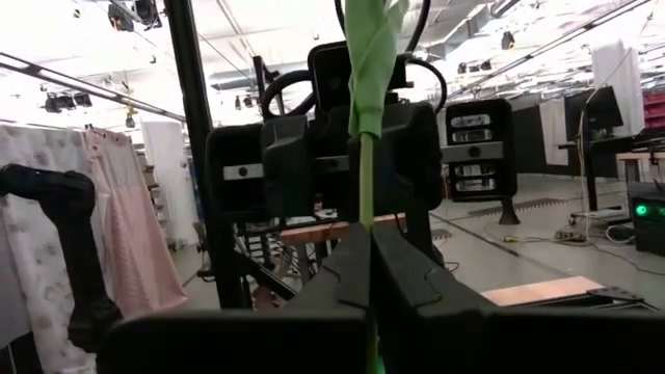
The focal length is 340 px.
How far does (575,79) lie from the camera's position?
4.59m

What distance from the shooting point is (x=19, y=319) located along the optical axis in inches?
80.52

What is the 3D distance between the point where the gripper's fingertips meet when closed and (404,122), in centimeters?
8.1

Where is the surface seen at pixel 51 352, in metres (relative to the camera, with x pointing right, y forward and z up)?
(-1.872, 2.239, -1.131)

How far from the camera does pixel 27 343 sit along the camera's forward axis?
2104mm

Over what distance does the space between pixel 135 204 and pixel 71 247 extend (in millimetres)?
2960

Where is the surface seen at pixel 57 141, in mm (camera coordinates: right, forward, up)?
(-2023, 2470, 313)

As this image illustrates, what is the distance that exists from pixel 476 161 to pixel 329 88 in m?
0.10

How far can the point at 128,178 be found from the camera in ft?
10.24

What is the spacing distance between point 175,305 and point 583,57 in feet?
19.08

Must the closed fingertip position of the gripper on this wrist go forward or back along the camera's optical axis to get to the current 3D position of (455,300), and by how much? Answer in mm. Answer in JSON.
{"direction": "back", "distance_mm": 49}

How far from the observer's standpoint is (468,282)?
9.179ft

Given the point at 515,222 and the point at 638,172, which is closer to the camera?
the point at 638,172

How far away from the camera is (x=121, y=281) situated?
2.73 metres

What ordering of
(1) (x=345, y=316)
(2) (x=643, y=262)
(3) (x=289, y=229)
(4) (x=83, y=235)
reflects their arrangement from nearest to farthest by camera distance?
(1) (x=345, y=316)
(4) (x=83, y=235)
(3) (x=289, y=229)
(2) (x=643, y=262)

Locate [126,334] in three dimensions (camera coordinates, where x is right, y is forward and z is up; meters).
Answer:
(-0.021, 0.035, -0.016)

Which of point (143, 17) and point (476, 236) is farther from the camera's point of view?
point (476, 236)

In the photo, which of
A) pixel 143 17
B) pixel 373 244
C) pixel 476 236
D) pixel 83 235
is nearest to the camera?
pixel 373 244

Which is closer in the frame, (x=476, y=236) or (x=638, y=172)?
(x=638, y=172)

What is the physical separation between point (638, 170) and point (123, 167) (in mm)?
4802

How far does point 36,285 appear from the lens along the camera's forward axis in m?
2.16

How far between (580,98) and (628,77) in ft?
1.61

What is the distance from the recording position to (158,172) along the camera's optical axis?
4.64 m

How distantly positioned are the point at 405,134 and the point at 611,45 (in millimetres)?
5133

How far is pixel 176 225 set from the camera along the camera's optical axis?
476.4 cm

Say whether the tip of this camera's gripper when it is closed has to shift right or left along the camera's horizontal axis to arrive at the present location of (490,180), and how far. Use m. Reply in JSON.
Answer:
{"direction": "right", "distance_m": 0.081}

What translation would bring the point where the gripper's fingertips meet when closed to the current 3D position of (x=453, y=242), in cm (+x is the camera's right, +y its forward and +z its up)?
(141.6, 380.1, -66.1)
